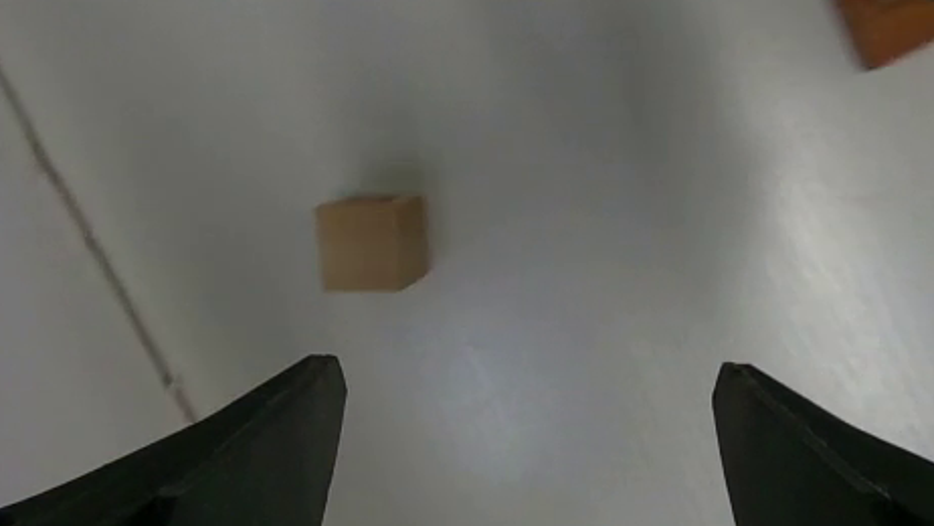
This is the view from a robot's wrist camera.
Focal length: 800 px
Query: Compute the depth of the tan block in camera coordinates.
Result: 27.2 centimetres.
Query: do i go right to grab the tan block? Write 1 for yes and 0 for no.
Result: 0
